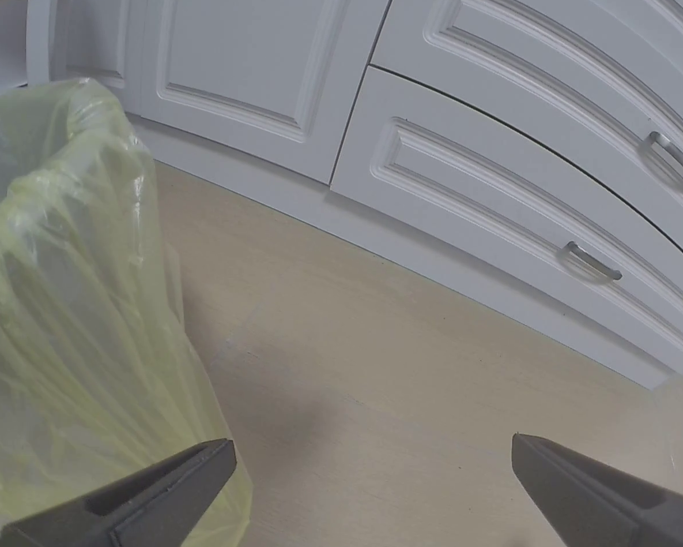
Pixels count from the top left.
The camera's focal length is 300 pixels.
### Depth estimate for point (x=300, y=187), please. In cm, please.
46.8

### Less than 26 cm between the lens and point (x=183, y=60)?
no

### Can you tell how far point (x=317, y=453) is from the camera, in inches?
9.6

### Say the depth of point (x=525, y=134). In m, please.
0.304

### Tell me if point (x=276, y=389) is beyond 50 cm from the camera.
no

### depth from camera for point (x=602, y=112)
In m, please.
0.248

